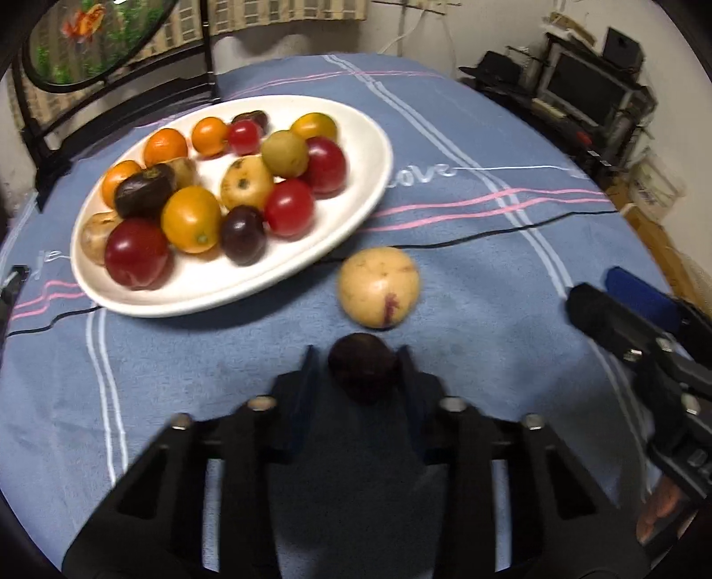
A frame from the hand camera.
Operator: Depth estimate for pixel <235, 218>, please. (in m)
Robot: Pixel <235, 218> sits about 0.128 m away.
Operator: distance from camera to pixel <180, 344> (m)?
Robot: It's roughly 0.120 m from the lens.
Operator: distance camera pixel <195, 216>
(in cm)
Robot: It's about 12.3 cm away.
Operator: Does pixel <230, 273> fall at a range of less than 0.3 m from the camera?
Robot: yes
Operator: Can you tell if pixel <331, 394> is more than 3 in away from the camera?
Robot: yes
